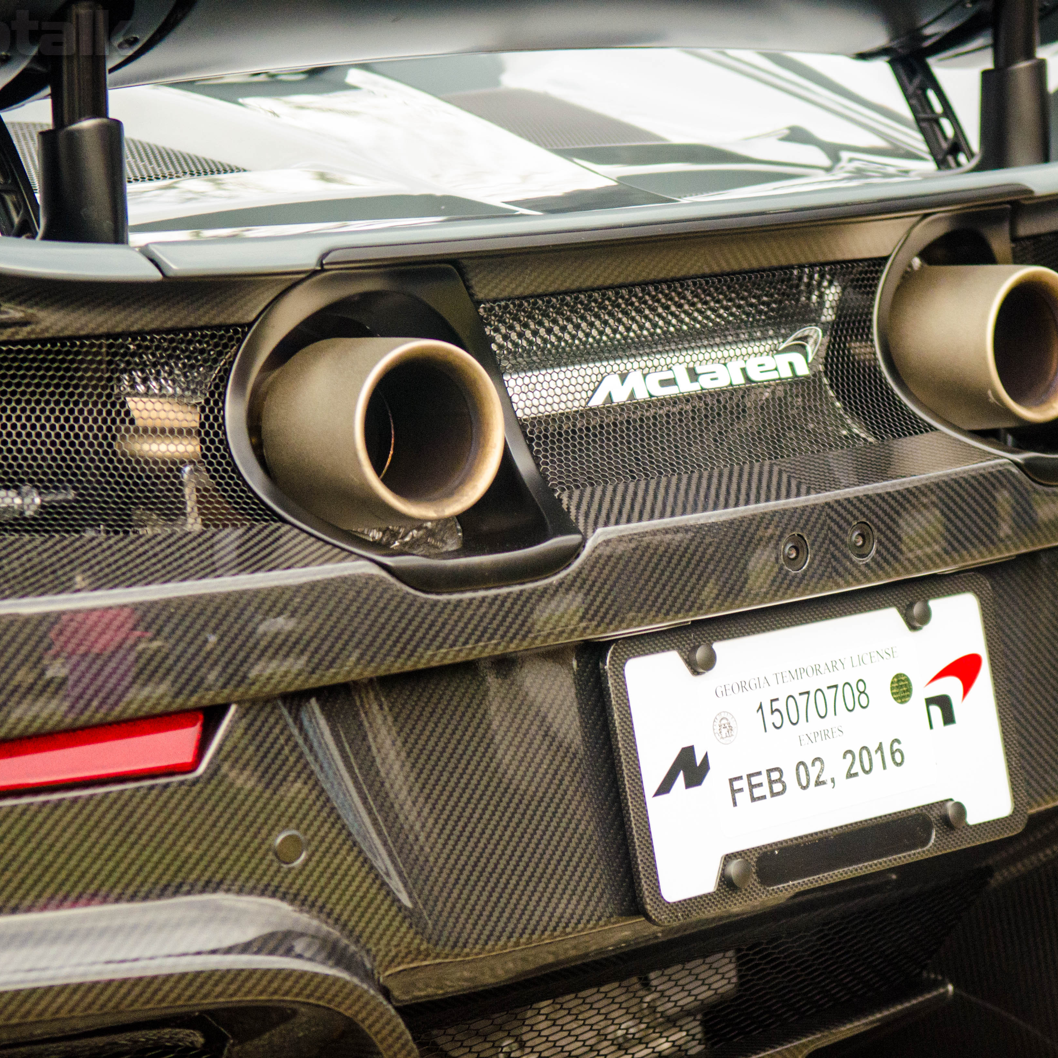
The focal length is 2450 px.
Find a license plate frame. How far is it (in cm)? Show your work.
Pixel: (823, 836)
Endpoints: (625, 801), (1011, 724)
Size in pixels = √((1011 − 625)² + (801 − 724)²) = 394 px
Real size ≈ 24.7 cm
Depth = focal length × real size / size in pixels = 2450 × 24.7 / 394 = 153.6 cm
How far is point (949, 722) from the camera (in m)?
1.594
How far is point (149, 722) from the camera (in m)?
1.362
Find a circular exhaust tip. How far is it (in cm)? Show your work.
Pixel: (382, 430)
Endpoints: (264, 427), (503, 437)
Size in pixels = √((503 − 264)² + (437 − 427)²) = 239 px
Real size ≈ 13.9 cm
Depth = focal length × real size / size in pixels = 2450 × 13.9 / 239 = 142.5 cm
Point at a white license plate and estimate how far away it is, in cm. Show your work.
Pixel: (815, 734)
Endpoints: (642, 779), (994, 689)
Size in pixels = √((994 − 642)² + (779 − 689)²) = 363 px
Real size ≈ 22.8 cm
Depth = focal length × real size / size in pixels = 2450 × 22.8 / 363 = 153.9 cm
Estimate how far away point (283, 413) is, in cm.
141.9
